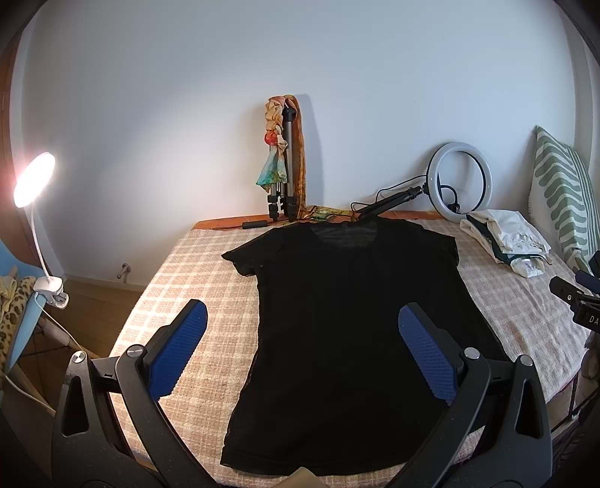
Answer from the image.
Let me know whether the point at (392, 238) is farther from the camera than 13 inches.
yes
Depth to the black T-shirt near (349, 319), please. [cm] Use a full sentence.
The estimated depth of the black T-shirt near (349, 319) from the camera is 32.3 centimetres.
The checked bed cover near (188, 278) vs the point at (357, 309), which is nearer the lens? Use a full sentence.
Between the point at (357, 309) and the checked bed cover near (188, 278), the nearer to the camera turns out to be the point at (357, 309).
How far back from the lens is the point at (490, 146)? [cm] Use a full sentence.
In this image, the depth of the point at (490, 146) is roughly 53.0 centimetres.
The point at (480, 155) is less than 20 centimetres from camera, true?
no
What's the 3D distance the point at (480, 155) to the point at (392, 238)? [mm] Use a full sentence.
The point at (480, 155) and the point at (392, 238) sit about 423 millimetres from each other.
